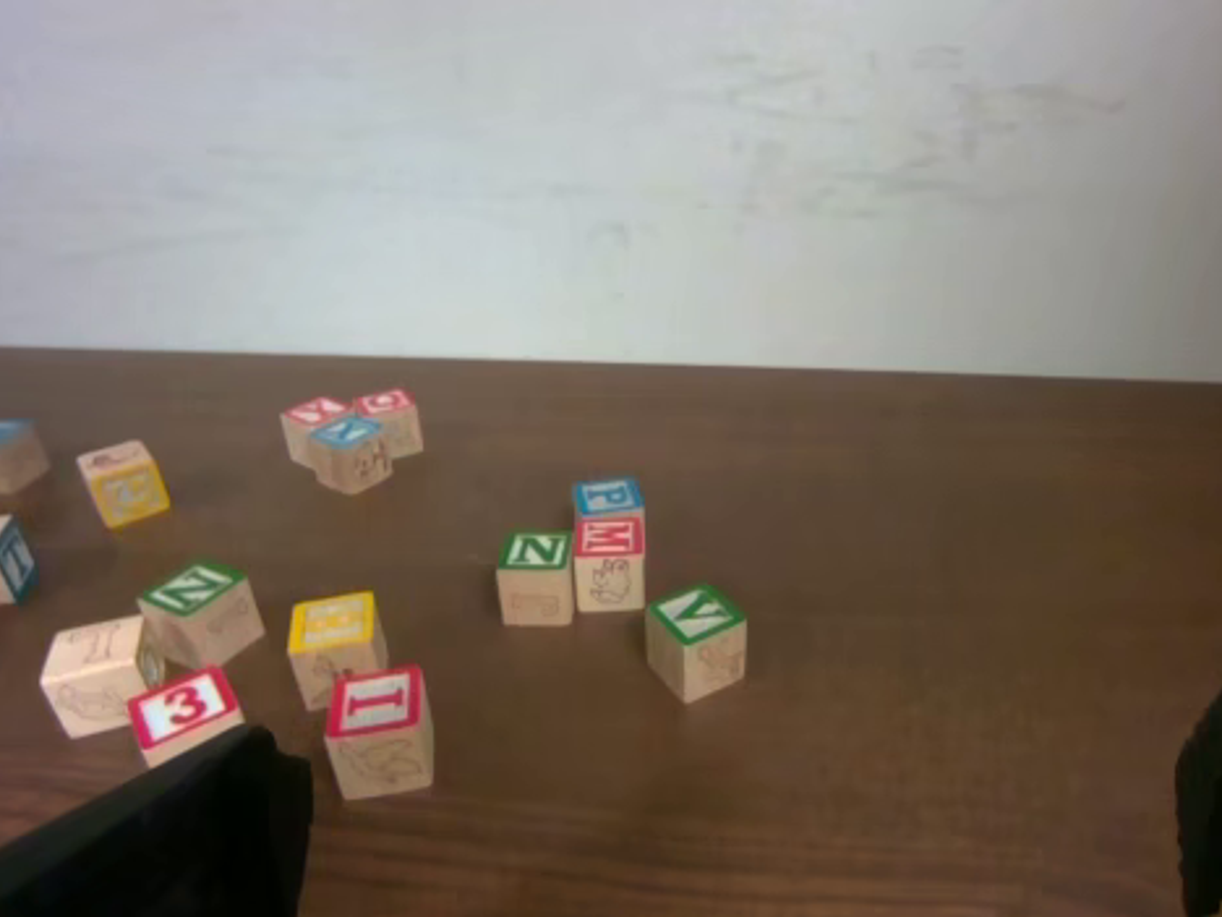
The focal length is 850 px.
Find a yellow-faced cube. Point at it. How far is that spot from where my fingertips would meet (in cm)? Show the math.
Where the fingertips would meet: at (698, 779), depth: about 9.5 cm
Yellow-faced cube: at (118, 468), depth: about 42.9 cm
Ahead = object depth - fingertip depth = 42.9 - 9.5 = 33.4 cm
Right of the fingertips: about -29.6 cm
Down from the fingertips: about -3.4 cm
Distance = sqrt(ahead^2 + right^2 + down^2) = sqrt(33.4^2 + (-29.6)^2 + (-3.4)^2) = 44.8 cm
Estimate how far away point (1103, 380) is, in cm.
61.6
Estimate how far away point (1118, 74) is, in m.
0.514
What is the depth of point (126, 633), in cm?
31.8
